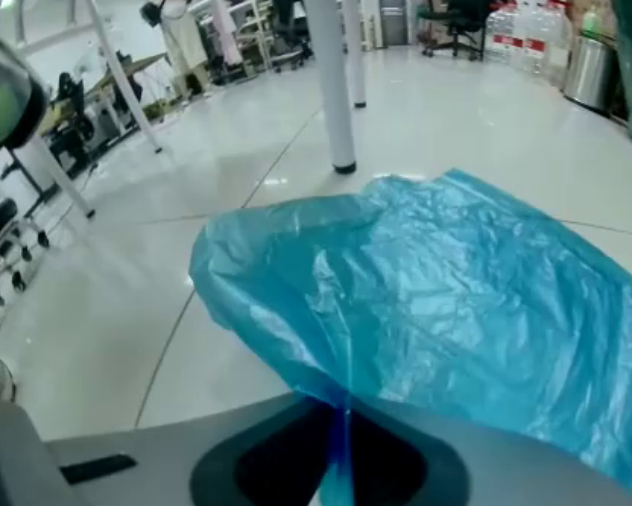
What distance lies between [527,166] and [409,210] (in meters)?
0.218

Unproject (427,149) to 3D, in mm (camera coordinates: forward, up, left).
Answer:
(289, 149, -154)

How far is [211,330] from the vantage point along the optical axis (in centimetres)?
16.6

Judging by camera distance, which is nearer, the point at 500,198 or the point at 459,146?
the point at 500,198

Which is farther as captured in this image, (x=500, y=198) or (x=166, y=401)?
(x=500, y=198)

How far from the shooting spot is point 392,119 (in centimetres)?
39.3

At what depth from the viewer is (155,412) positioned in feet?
0.418

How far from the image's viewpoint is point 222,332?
0.163 m

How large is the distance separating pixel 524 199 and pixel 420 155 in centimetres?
14.3

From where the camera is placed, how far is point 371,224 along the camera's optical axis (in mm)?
193

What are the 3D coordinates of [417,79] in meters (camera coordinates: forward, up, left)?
(0.681, 0.635, -0.349)

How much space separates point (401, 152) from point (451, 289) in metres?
0.225

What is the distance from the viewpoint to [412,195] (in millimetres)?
214

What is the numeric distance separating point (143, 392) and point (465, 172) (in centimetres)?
38.9

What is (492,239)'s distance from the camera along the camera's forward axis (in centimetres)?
15.7

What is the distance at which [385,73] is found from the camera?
0.843m

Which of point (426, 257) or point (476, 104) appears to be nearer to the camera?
point (426, 257)

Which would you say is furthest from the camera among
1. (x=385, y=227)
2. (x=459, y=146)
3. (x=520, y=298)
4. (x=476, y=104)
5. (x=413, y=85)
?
(x=413, y=85)

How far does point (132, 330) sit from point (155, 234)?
0.495ft

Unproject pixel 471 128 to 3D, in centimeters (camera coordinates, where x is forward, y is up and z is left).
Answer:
(32.8, 22.6, -26.7)

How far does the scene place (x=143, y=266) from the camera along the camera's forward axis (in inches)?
9.73

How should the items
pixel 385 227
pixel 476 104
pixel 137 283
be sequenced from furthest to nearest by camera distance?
pixel 476 104, pixel 137 283, pixel 385 227

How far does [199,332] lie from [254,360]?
5.8 cm
